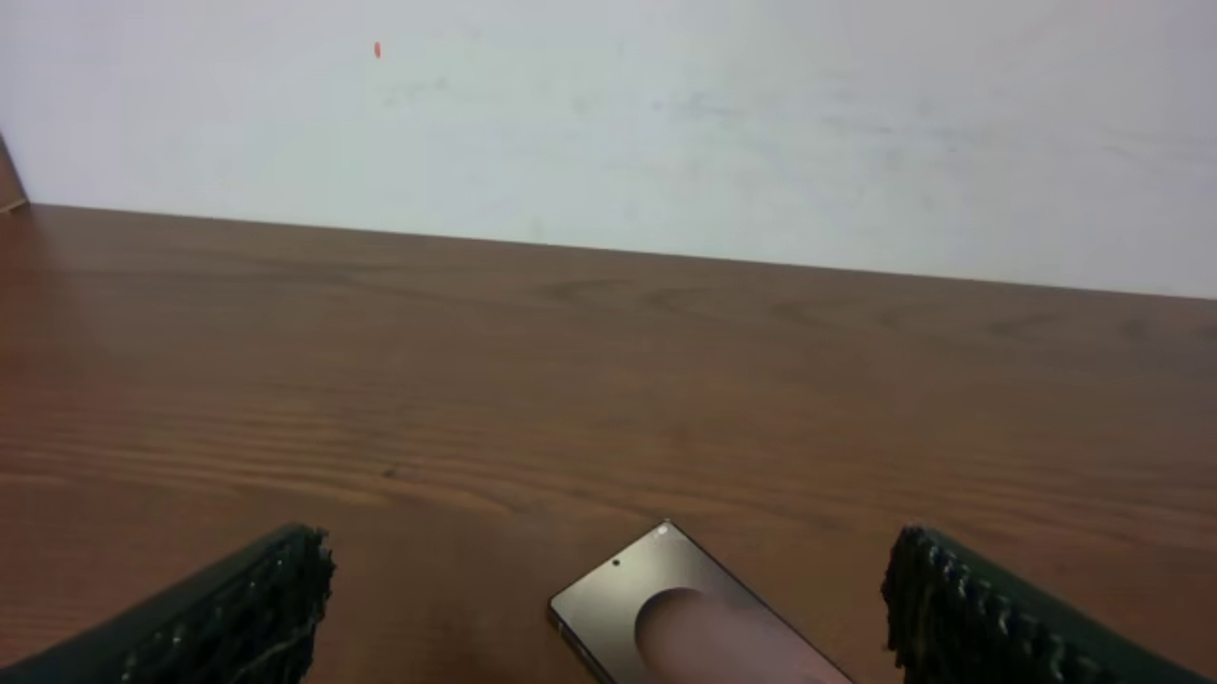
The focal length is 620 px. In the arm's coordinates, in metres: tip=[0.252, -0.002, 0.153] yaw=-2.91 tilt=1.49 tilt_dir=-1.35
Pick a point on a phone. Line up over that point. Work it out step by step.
Phone: pixel (660, 620)
Going straight down, the gripper lands: below the picture
Offset right in the picture ≈ 0.035 m
Offset up in the picture ≈ 0.103 m
Picture right, in the arm's axes = (cos(yaw), sin(yaw)) = (cos(-2.91), sin(-2.91)) = (-0.973, -0.230)
Picture up, in the arm's axes = (-sin(yaw), cos(yaw)) = (0.230, -0.973)
Move = offset right × picture right + offset up × picture up = 0.035 × (-0.973, -0.230) + 0.103 × (0.230, -0.973) = (-0.010, -0.108) m
New position = tip + move = (0.252, -0.002) + (-0.010, -0.108) = (0.242, -0.110) m
Length of the move = √((-0.010)² + (-0.108)²) = 0.108 m
Lined up before moving (within 0.02 m)? 0.108 ≥ 0.02, so no
